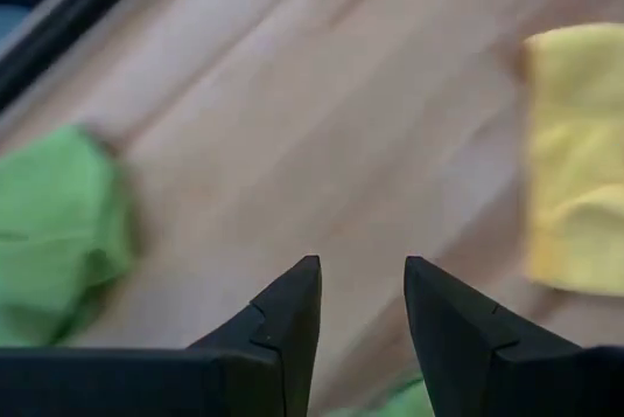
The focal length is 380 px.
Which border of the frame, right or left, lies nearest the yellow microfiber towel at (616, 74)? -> right
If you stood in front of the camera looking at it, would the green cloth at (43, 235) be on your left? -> no
